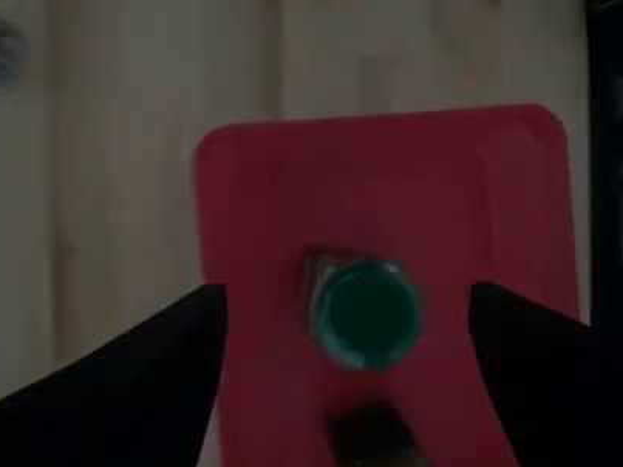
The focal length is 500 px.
<question>Along the viewing direction, how far away is the red tray @ [271, 203] (meters)?</question>
<answer>About 0.309 m</answer>
<question>Under 0.2 m from the camera, the point at [449, 353]? True or false?</question>
<answer>False</answer>
<question>Need depth of the green-lidded jar @ [367, 311] from the camera. (in meters)</question>
<answer>About 0.210 m</answer>
<question>Camera-wise, the point at [350, 345] or the point at [308, 183], which is closer?</question>
<answer>The point at [350, 345]</answer>
